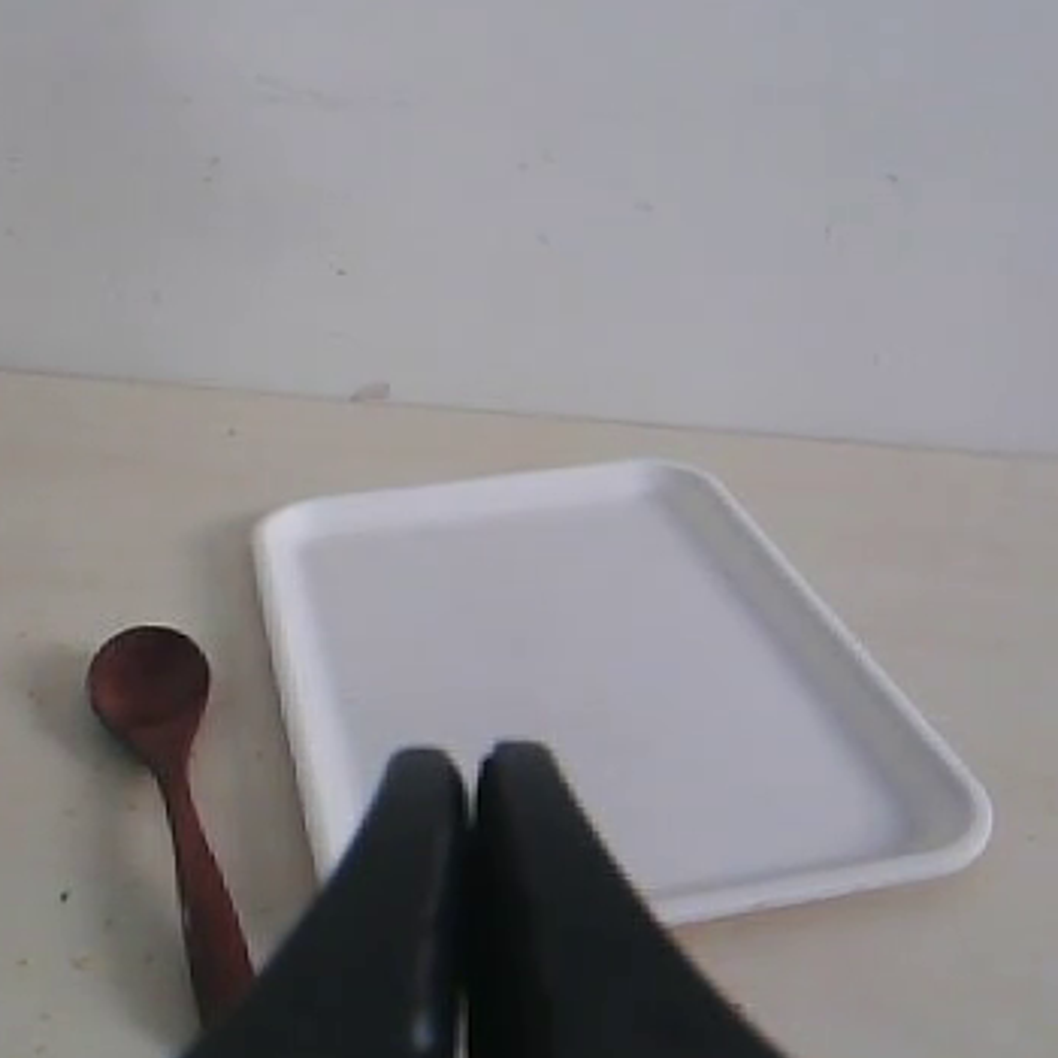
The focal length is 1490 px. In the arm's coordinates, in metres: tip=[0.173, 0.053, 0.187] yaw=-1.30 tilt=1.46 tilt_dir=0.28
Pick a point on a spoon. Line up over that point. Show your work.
Spoon: at (146, 681)
Going straight down, the gripper lands: below the picture
Error right in the picture ≈ -0.116 m
Error up in the picture ≈ 0.321 m
Picture right, in the arm's axes = (cos(yaw), sin(yaw)) = (cos(-1.30), sin(-1.30)) = (0.267, -0.964)
Picture up, in the arm's axes = (-sin(yaw), cos(yaw)) = (0.964, 0.267)
Move = error right * picture right + error up * picture up = -0.116 * (0.267, -0.964) + 0.321 * (0.964, 0.267) = (0.278, 0.198) m
Target = tip + move = (0.173, 0.053) + (0.278, 0.198) = (0.451, 0.251) m
Distance to move = sqrt(0.278^2 + 0.198^2) = 0.341 m
Lined up before moving (within 0.02 m)? 0.341 >= 0.02, so no
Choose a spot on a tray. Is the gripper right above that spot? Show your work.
Tray: at (603, 615)
Going straight down, the gripper lands: below the picture
Error right in the picture ≈ 0.042 m
Error up in the picture ≈ 0.379 m
Picture right, in the arm's axes = (cos(yaw), sin(yaw)) = (cos(-1.30), sin(-1.30)) = (0.267, -0.964)
Picture up, in the arm's axes = (-sin(yaw), cos(yaw)) = (0.964, 0.267)
Move = error right * picture right + error up * picture up = 0.042 * (0.267, -0.964) + 0.379 * (0.964, 0.267) = (0.377, 0.061) m
Target = tip + move = (0.173, 0.053) + (0.377, 0.061) = (0.550, 0.114) m
Distance to move = sqrt(0.377^2 + 0.061^2) = 0.382 m
Lined up (within 0.02 m)? 0.382 >= 0.02, so no
